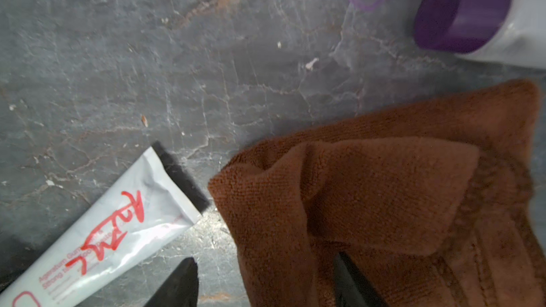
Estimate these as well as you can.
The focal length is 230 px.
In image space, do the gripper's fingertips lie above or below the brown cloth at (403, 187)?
Below.

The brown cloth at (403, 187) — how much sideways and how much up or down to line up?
2.0 inches to the right, 1.6 inches up.

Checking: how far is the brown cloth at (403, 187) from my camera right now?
About 3.3 inches.

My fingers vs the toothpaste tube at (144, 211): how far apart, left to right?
2.8 inches to the left.

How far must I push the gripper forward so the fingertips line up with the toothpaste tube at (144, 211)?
About 1.7 inches.

